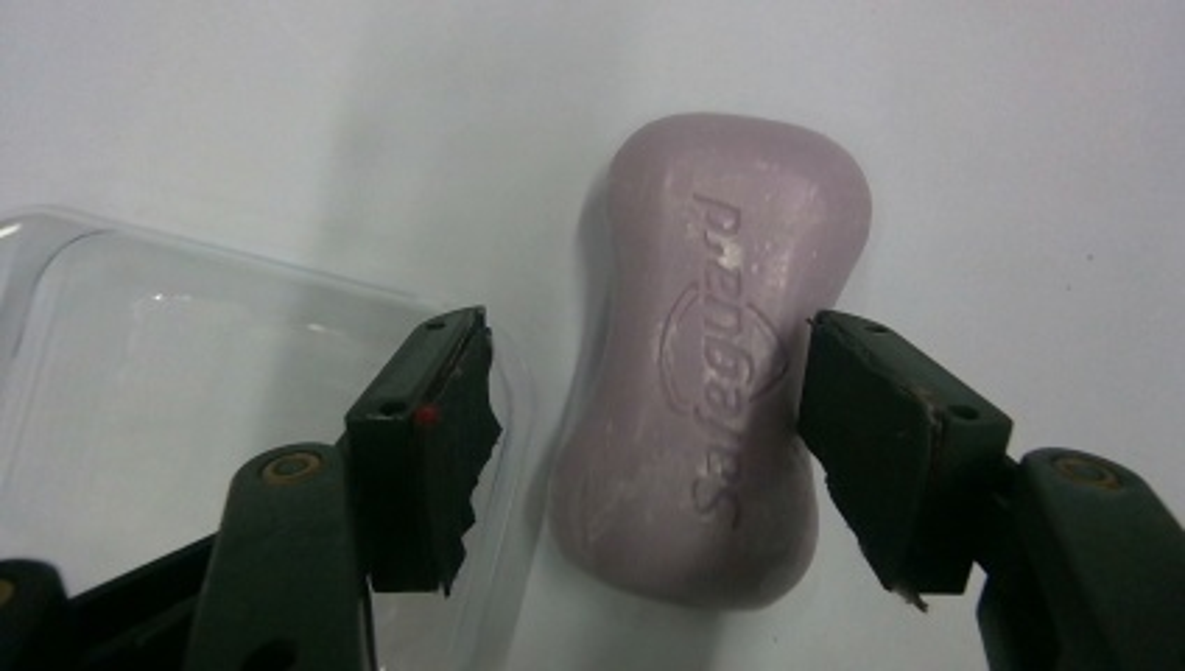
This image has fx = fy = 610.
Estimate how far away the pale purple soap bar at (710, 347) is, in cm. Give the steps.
True size ≈ 9.3 cm
Edge pixels: (668, 600), (749, 118)
Size in the image = √((749 - 668)² + (600 - 118)²) = 489 px
Depth = focal length × true size / size in the image = 610 × 9.3 / 489 = 11.6 cm
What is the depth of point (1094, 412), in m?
0.129
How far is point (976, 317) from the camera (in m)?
0.133
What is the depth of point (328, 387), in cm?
14.6
